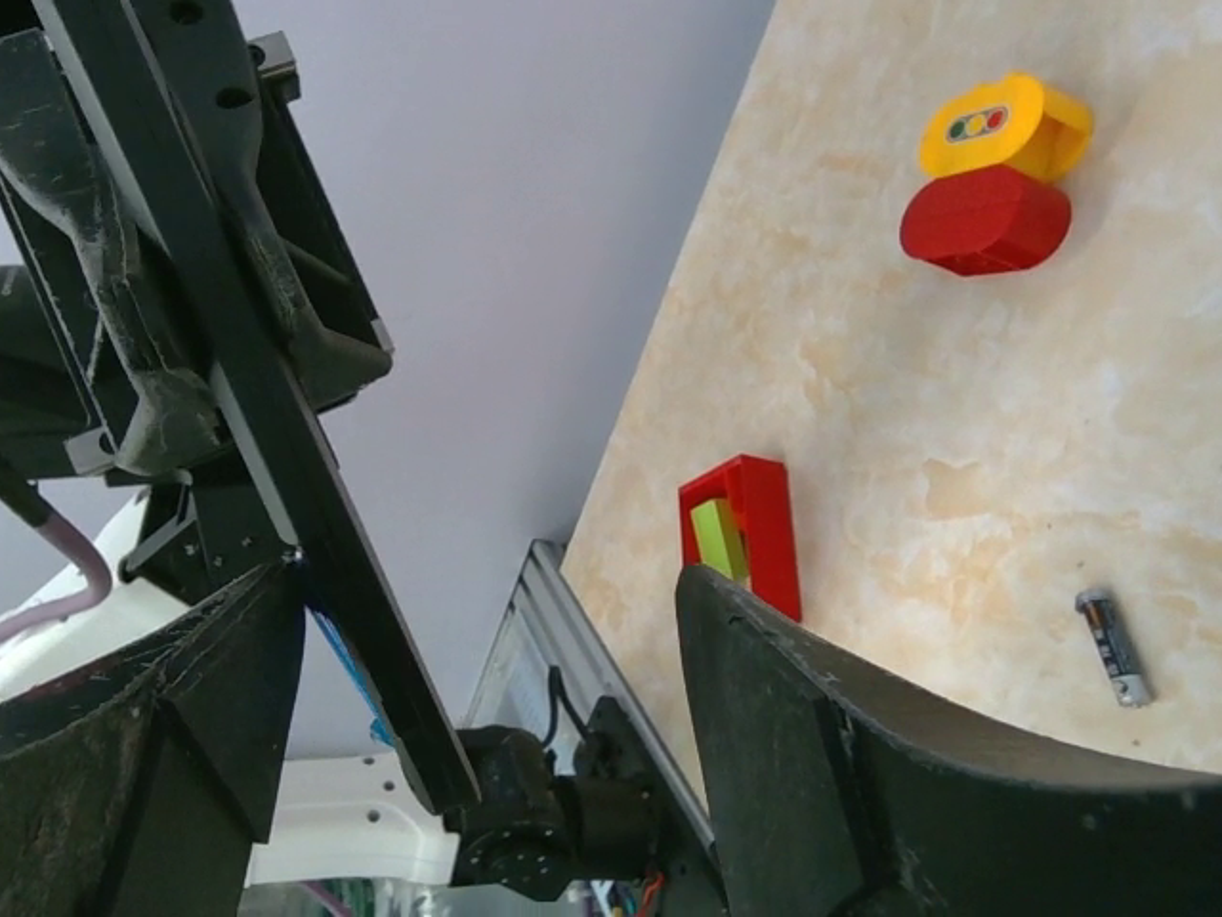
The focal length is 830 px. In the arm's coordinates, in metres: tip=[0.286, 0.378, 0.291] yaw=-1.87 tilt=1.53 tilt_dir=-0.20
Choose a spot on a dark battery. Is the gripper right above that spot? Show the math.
Dark battery: at (1095, 600)
Where the gripper would land: (486, 577)
Offset right in the image ≈ -0.038 m, after correcting for the viewing angle (in raw pixels, the point is right of the landing spot)
Offset up in the image ≈ 0.062 m, after correcting for the viewing angle (in raw pixels, the point is below the landing spot)
Image right, in the arm's axes = (cos(yaw), sin(yaw)) = (cos(-1.87), sin(-1.87)) = (-0.295, -0.956)
Image up, in the arm's axes = (-sin(yaw), cos(yaw)) = (0.956, -0.295)
Move = offset right × image right + offset up × image up = -0.038 × (-0.295, -0.956) + 0.062 × (0.956, -0.295) = (0.070, 0.018) m
New position = tip + move = (0.286, 0.378) + (0.070, 0.018) = (0.356, 0.396) m
Length of the move = √(0.070² + 0.018²) = 0.072 m
Lined up (within 0.02 m)? 0.072 ≥ 0.02, so no
